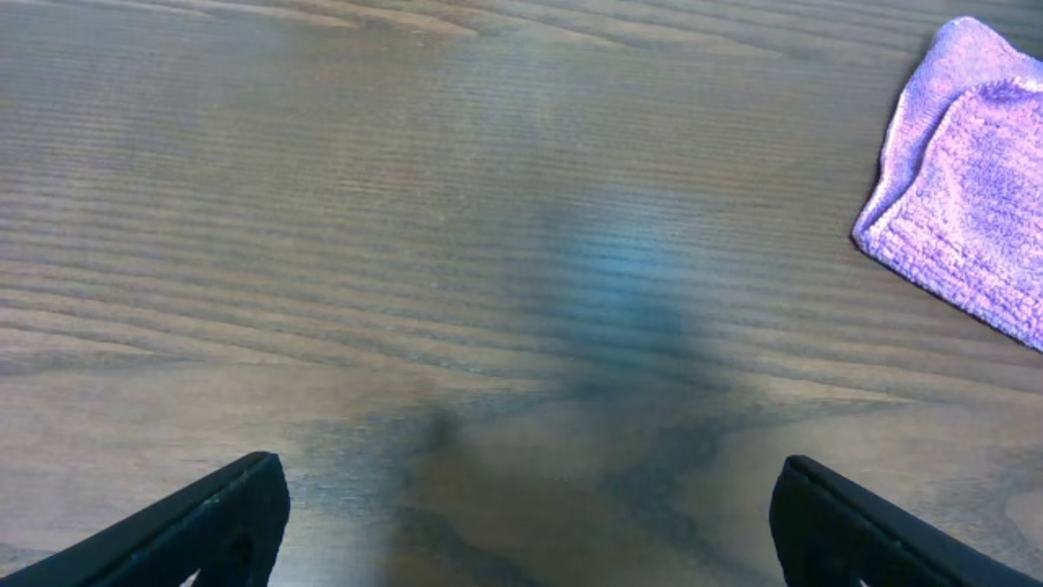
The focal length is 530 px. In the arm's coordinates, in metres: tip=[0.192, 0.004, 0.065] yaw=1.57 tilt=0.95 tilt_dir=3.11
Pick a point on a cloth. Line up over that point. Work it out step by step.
Cloth: at (950, 220)
Where the gripper would land: (509, 523)
Error right in the image: about 0.186 m
Error up in the image: about 0.121 m
Image right, in the arm's axes = (cos(yaw), sin(yaw)) = (cos(1.57), sin(1.57)) = (0.001, 1.000)
Image up, in the arm's axes = (-sin(yaw), cos(yaw)) = (-1.000, 0.001)
Move = error right * image right + error up * image up = 0.186 * (0.001, 1.000) + 0.121 * (-1.000, 0.001) = (-0.121, 0.186) m
Goal = tip + move = (0.192, 0.004) + (-0.121, 0.186) = (0.071, 0.190) m
Distance to move = sqrt((-0.121)^2 + 0.186^2) = 0.222 m
Already lined up (within 0.02 m)? 0.222 >= 0.02, so no
